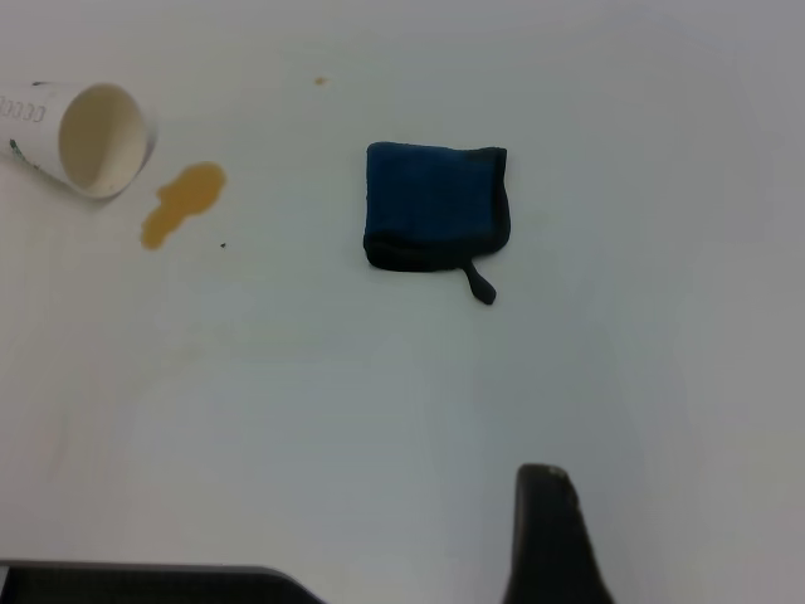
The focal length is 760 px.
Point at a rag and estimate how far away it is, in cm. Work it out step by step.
Location: (434, 208)
Edge pixels: (366, 219), (509, 226)
Apparent span = sqrt((509 - 366)^2 + (226 - 219)^2) = 143 px
Actual span ≈ 10.9 cm
Depth = focal length * actual span / apparent span = 760 * 10.9 / 143 = 57.9 cm
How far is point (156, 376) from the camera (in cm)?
53.6
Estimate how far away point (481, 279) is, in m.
0.565
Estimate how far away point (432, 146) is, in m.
0.640
